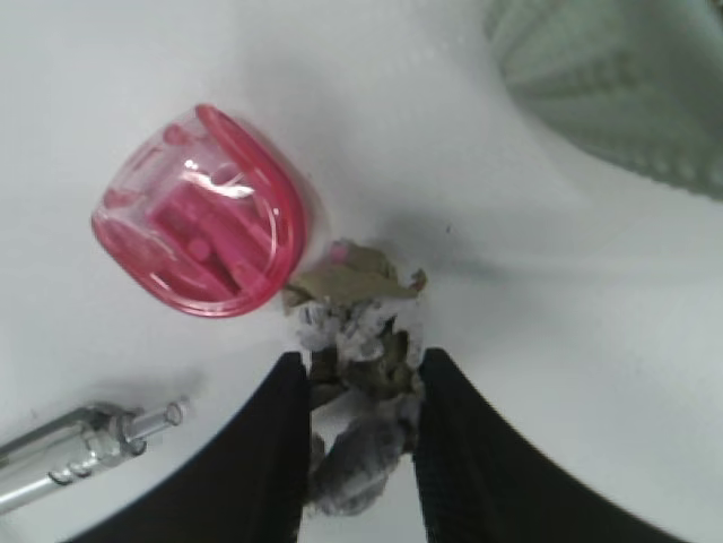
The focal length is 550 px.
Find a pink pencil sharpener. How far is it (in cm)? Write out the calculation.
Location: (203, 232)
Edge pixels: (130, 156), (286, 281)
Span in the image = sqrt((286 - 130)^2 + (281 - 156)^2) = 200 px
True span: about 4.1 cm
Depth = focal length * true span / span in the image = 550 * 4.1 / 200 = 11.3 cm
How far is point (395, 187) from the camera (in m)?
0.126
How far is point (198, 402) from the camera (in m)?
0.135
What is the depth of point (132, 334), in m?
0.133
